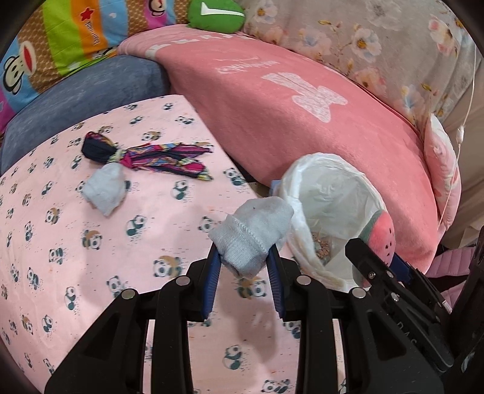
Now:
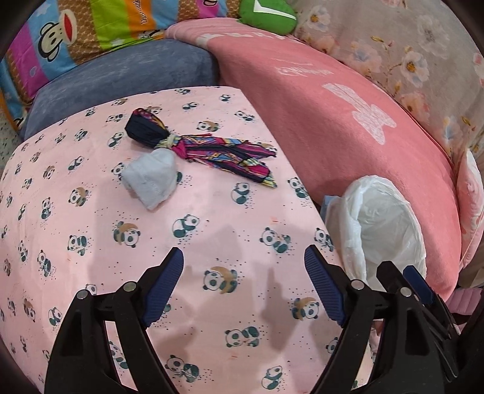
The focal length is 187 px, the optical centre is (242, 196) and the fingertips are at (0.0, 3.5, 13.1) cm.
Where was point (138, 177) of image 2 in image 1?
[93, 190]
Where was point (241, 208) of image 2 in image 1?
[180, 203]
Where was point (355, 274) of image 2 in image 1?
[300, 249]
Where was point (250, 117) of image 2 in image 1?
[189, 120]
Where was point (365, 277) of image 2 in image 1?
[311, 252]
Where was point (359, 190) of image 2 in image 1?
[297, 169]
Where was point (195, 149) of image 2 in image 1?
[138, 159]
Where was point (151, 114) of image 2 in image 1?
[100, 134]
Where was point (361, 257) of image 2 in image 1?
[304, 232]
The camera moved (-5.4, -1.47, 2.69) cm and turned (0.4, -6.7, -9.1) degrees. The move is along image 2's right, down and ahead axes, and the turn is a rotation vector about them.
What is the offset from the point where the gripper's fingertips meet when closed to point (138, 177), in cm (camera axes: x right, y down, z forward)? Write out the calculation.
Match in image 1: (93, 190)
Lens distortion: too large to triangulate
Depth by eye ≈ 17.9 cm
Right of the camera ≈ -11.3 cm
Down from the camera ≈ -2.1 cm
Offset = (right, down, depth) - fingertips = (-11.3, -2.1, 17.9) - (0.0, 3.5, 13.1) = (-11.3, -5.6, 4.8) cm
Would closing now pinch that exact spot? no
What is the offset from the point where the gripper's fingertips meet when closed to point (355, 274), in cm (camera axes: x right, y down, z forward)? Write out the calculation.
Match in image 1: (300, 249)
Lens distortion: too large to triangulate
Depth by eye ≈ 19.0 cm
Right of the camera ≈ 14.3 cm
Down from the camera ≈ 9.8 cm
Offset = (right, down, depth) - fingertips = (14.3, 9.8, 19.0) - (0.0, 3.5, 13.1) = (14.3, 6.3, 5.9) cm
Would closing now pinch that exact spot? no
